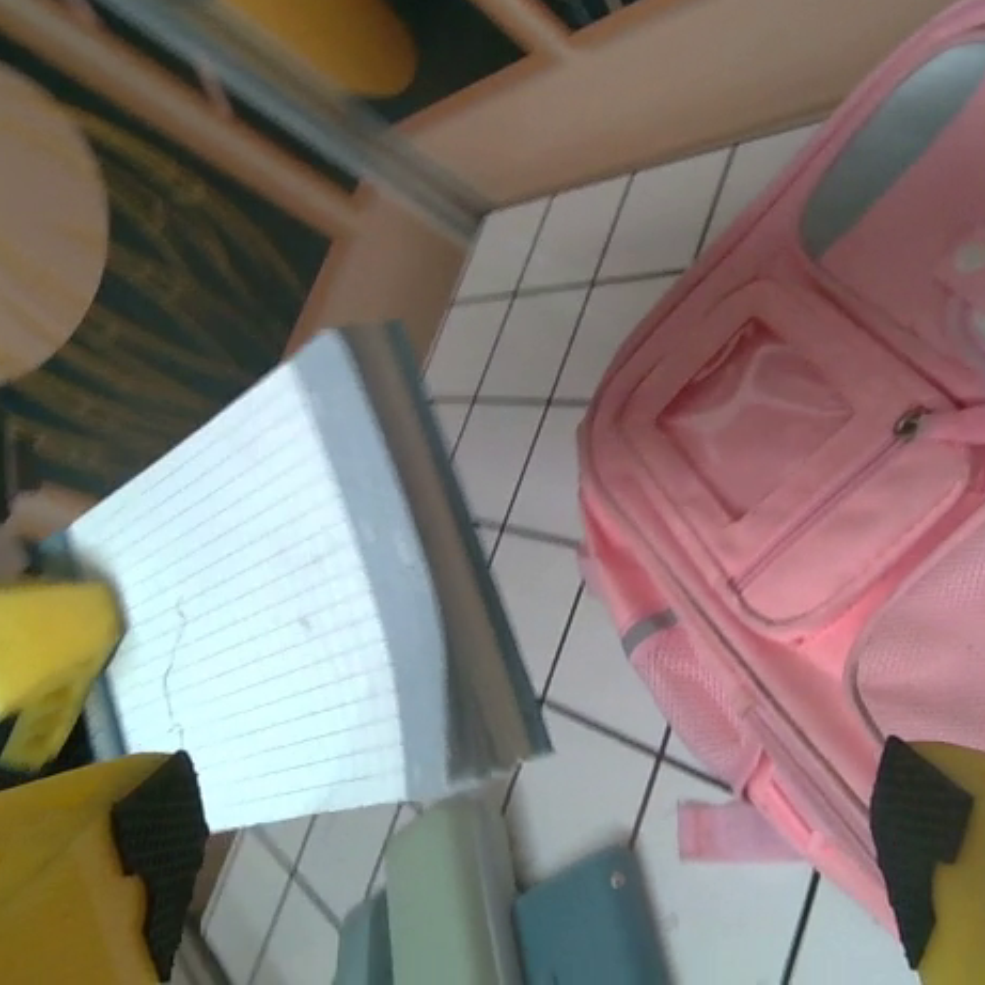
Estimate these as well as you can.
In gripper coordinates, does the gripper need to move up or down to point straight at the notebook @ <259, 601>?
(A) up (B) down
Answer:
B
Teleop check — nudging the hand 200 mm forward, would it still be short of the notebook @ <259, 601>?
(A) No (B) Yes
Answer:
A
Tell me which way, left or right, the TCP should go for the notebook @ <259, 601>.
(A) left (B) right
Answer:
A
